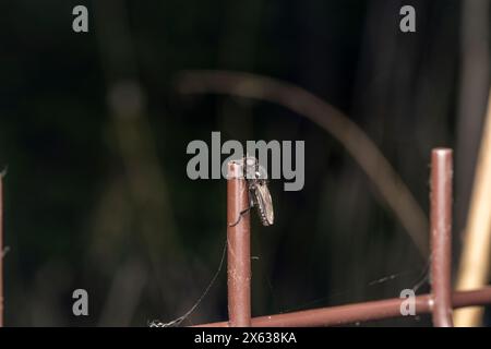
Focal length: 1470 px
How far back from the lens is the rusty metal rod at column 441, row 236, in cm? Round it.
19 cm

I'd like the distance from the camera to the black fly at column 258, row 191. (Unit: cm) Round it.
21 cm

